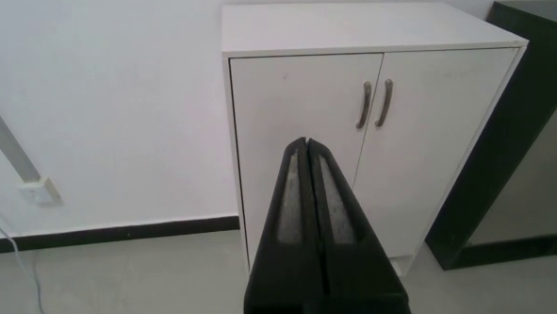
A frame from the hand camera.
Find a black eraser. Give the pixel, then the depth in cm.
I don't see the black eraser anywhere in the frame.

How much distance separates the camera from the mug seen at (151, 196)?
There isn't a mug in this view.

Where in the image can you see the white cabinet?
(359, 130)

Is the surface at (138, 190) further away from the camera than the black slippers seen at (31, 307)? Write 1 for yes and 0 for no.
This photo doesn't show any black slippers.

